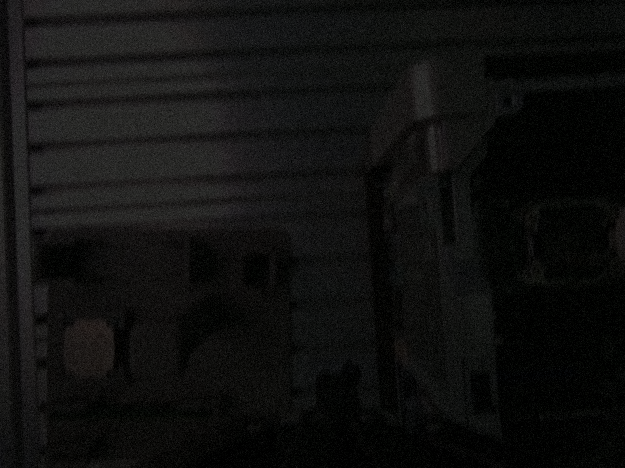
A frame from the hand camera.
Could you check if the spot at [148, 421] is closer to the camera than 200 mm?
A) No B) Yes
A
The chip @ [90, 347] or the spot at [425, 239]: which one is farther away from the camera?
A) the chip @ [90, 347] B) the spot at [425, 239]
A
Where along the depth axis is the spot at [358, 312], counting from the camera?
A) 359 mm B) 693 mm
A
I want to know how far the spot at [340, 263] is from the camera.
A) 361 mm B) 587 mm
A
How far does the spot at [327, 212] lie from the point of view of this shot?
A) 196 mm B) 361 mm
B
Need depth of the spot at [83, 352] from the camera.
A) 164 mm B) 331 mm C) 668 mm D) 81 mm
B
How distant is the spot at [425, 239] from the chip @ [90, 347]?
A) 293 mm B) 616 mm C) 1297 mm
A
